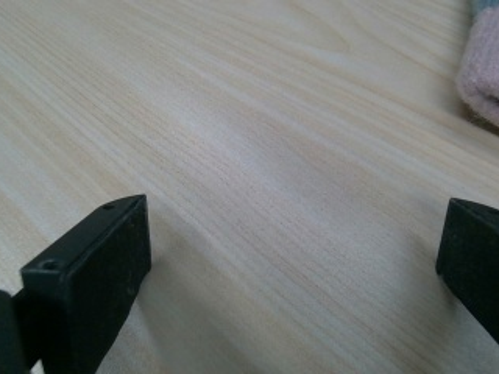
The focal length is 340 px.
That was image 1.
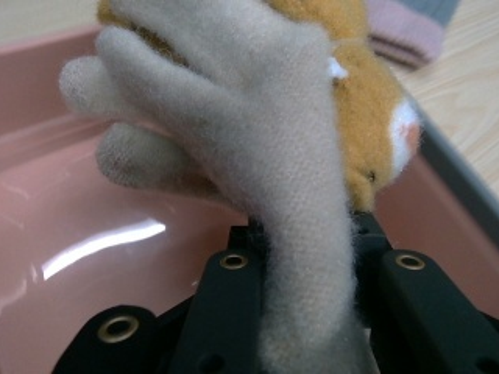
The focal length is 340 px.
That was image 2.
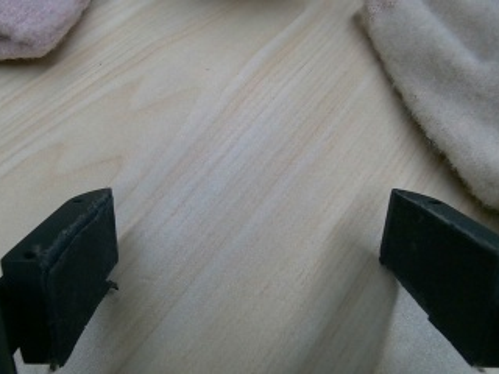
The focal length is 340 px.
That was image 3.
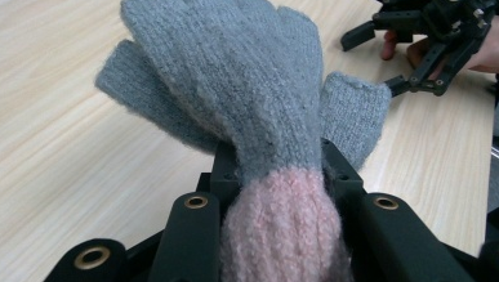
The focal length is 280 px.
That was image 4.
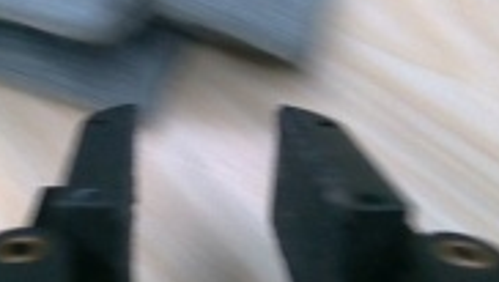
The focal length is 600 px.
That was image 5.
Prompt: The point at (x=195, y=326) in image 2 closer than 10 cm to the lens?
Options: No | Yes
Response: Yes

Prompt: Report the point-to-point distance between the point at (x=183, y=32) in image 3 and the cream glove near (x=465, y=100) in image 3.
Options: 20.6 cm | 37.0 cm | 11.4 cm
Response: 11.4 cm

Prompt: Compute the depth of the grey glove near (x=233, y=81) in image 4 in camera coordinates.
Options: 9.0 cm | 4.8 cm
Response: 9.0 cm

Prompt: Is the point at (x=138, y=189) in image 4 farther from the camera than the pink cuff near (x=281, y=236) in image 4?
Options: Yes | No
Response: Yes

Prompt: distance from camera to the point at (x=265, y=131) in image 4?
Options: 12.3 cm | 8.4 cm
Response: 8.4 cm

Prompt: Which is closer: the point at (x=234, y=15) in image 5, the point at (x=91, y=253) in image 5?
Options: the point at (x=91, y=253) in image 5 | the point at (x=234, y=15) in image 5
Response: the point at (x=91, y=253) in image 5

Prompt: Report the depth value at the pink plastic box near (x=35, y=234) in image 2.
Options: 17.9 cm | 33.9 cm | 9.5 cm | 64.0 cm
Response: 17.9 cm

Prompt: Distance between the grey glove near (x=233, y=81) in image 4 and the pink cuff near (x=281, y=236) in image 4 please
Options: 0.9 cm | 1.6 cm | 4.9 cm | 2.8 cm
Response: 4.9 cm

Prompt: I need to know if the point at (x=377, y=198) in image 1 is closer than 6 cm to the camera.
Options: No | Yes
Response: No

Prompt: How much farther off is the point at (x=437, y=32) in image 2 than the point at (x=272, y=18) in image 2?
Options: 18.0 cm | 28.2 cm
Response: 18.0 cm

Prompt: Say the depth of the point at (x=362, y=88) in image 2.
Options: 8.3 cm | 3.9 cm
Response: 8.3 cm

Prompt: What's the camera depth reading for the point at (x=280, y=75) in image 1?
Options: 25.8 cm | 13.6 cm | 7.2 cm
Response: 13.6 cm

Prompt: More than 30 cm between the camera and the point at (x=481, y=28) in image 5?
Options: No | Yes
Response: No

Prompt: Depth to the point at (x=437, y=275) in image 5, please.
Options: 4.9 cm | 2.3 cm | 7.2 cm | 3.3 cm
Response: 7.2 cm

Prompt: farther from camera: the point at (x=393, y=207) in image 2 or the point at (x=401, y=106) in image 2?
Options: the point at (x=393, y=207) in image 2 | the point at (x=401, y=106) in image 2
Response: the point at (x=393, y=207) in image 2

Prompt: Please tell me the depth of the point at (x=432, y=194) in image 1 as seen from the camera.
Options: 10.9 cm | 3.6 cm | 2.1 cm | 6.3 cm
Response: 10.9 cm

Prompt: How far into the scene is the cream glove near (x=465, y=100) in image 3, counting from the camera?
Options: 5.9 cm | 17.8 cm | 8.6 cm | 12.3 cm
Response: 12.3 cm

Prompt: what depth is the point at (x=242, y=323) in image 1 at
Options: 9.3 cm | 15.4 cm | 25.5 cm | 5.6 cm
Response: 9.3 cm

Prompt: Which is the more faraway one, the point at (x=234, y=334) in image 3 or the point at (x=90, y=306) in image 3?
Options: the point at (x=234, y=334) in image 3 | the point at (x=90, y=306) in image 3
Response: the point at (x=234, y=334) in image 3

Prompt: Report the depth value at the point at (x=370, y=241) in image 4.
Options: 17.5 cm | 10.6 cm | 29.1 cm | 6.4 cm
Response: 6.4 cm

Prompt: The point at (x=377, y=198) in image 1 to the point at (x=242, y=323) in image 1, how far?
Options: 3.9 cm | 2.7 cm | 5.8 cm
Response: 5.8 cm

